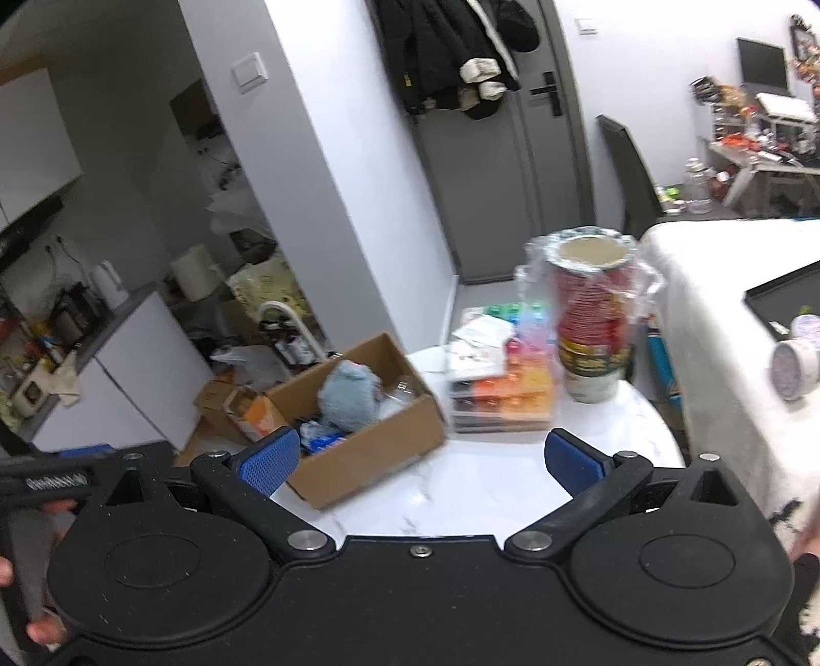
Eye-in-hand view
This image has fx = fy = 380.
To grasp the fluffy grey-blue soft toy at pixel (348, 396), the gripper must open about 0.08 metres.
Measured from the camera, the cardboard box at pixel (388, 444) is 0.43 metres away.
